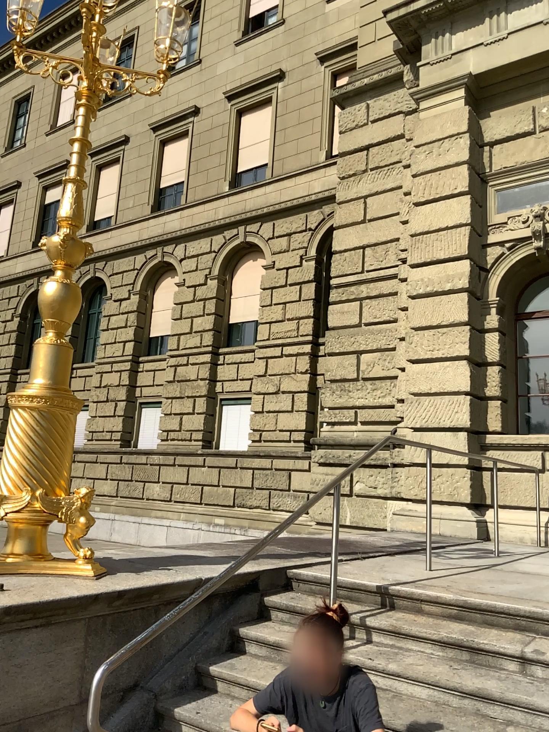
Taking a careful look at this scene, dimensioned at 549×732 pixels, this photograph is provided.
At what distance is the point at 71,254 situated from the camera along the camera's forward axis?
12.0ft

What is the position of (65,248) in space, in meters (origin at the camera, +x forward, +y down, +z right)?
(3.67, -0.66, -1.25)

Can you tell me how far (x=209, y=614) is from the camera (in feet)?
12.5

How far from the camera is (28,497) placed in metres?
3.35

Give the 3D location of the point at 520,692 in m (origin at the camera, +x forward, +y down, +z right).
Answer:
(2.86, 1.57, 1.16)

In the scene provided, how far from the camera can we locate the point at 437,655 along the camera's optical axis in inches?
127

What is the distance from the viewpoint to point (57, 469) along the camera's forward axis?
11.4ft

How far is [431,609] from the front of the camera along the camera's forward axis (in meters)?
3.71

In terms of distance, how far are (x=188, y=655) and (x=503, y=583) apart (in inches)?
83.8

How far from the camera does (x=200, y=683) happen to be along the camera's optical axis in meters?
3.46

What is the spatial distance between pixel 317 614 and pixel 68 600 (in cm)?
135

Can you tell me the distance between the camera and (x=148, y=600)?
344 centimetres

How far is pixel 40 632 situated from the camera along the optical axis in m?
2.85

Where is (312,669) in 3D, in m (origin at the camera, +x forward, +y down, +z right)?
(2.29, 1.17, 0.14)
